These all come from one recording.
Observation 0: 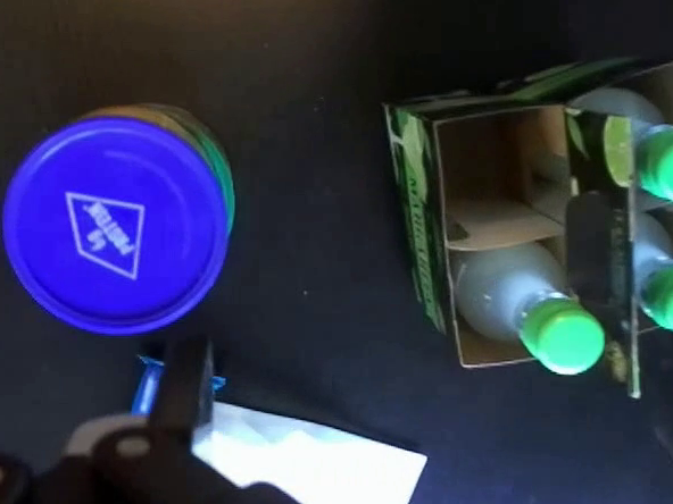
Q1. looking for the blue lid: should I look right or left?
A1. left

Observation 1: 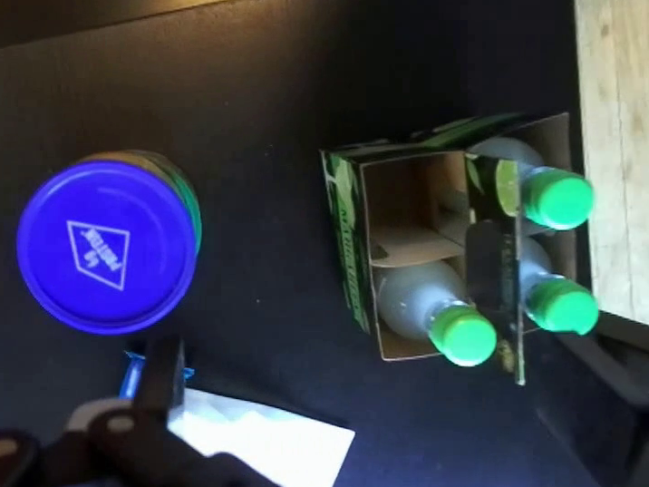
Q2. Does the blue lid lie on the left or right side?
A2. left

